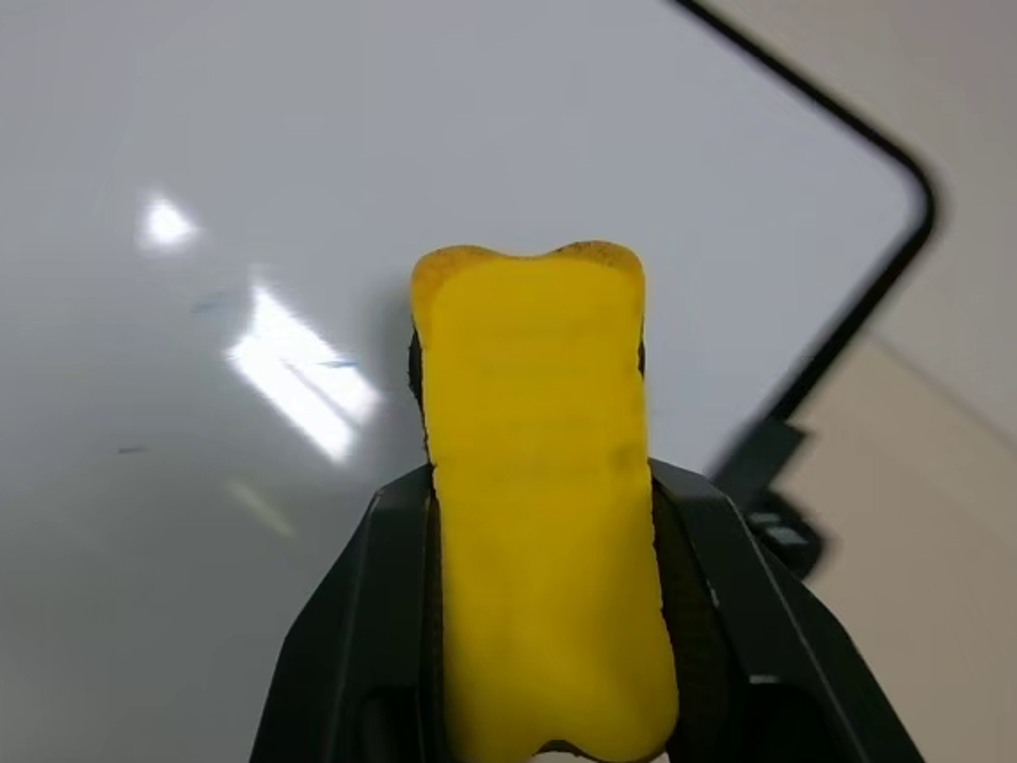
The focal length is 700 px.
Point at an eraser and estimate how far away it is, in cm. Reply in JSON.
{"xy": [544, 536], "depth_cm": 8.1}
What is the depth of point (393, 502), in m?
0.083
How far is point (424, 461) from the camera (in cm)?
11.1
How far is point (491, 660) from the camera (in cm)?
7.6
